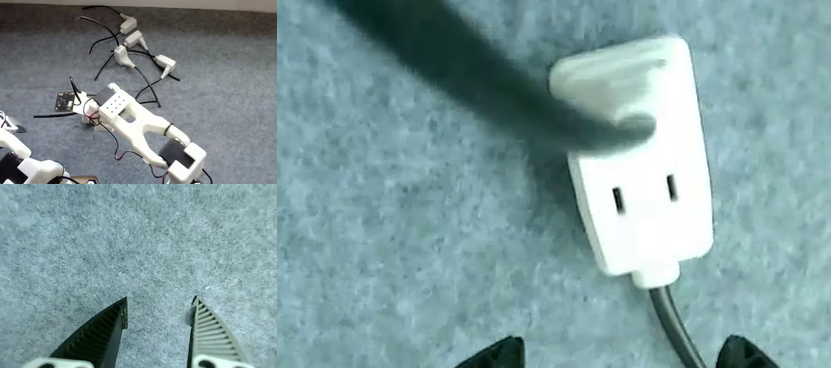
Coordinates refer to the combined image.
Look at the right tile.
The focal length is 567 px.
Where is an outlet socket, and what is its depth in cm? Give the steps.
Position in the image: (638, 164)
Opposite edges: (614, 46), (670, 284)
Size in the image = sqrt((670 - 614)^2 + (284 - 46)^2) = 244 px
Physical size: about 5.7 cm
Depth = focal length * physical size / size in the image = 567 * 5.7 / 244 = 13.2 cm
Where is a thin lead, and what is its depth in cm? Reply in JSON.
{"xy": [681, 336], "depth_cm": 15.6}
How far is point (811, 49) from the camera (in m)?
0.138
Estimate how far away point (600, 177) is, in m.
0.122
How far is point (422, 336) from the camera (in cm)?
15.3
